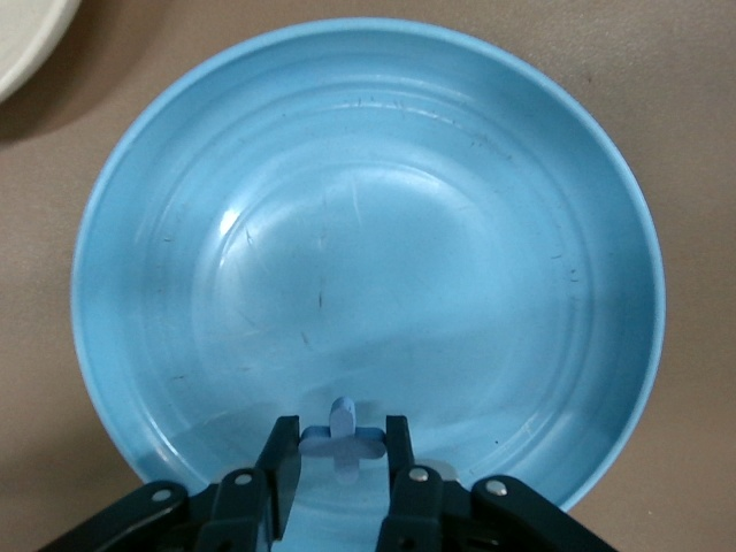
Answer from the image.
Going straight from the blue plate at (368,173) to the blue cross-shaped letter at (342,437) covers four inches.
Pixel (0,154) lies at a distance from pixel (58,273) of about two inches.
When pixel (94,528) and the blue plate at (368,173) are compared by camera distance, the farther is the blue plate at (368,173).
